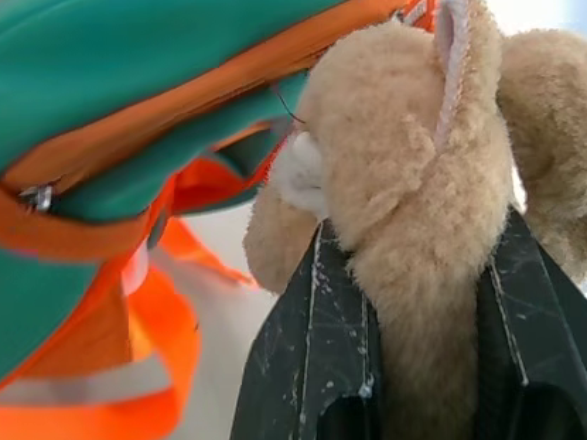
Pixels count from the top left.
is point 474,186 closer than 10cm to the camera yes
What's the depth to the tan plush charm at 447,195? 6.5cm
